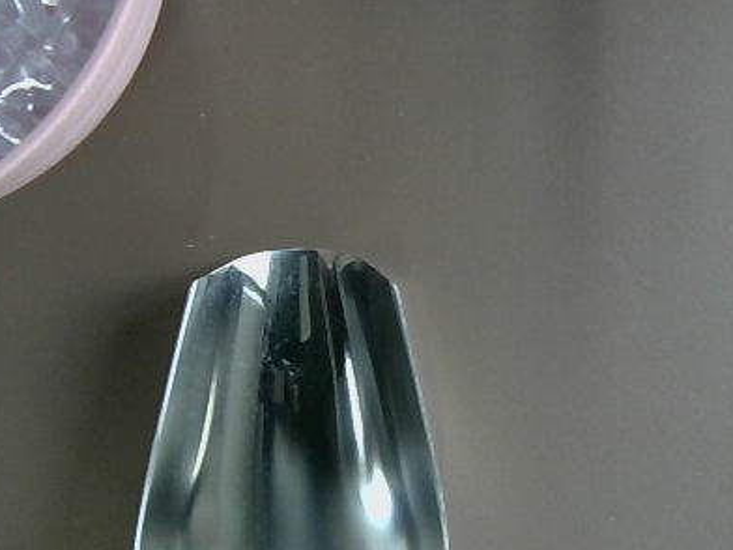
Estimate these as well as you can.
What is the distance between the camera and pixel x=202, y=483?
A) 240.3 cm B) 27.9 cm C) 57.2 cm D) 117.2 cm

B

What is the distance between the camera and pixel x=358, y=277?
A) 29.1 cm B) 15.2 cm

A

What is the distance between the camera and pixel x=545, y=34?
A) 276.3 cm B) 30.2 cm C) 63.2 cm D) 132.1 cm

B

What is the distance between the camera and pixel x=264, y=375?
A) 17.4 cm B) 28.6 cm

B

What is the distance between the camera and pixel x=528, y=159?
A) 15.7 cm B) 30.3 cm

B

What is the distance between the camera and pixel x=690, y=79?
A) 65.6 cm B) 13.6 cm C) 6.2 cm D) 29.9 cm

D

